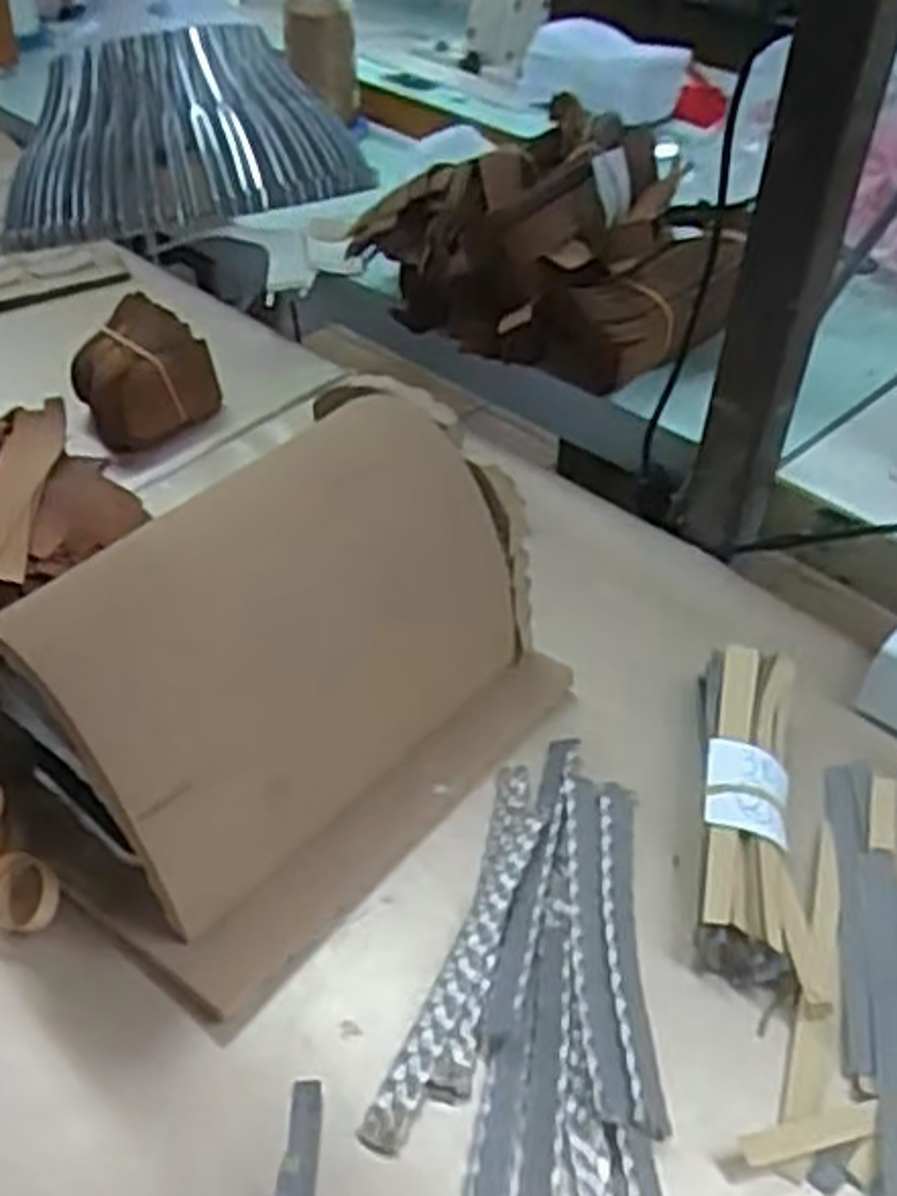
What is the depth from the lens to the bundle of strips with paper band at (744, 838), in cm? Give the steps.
Edges: (744, 645), (744, 989)
Actual size across the line of sight ≈ 13.0 cm
Size in pixels = 989 - 645 = 344 px
Focal length ≈ 1170 px
Depth = focal length * actual size / size in pixels = 1170 * 13.0 / 344 = 44.2 cm
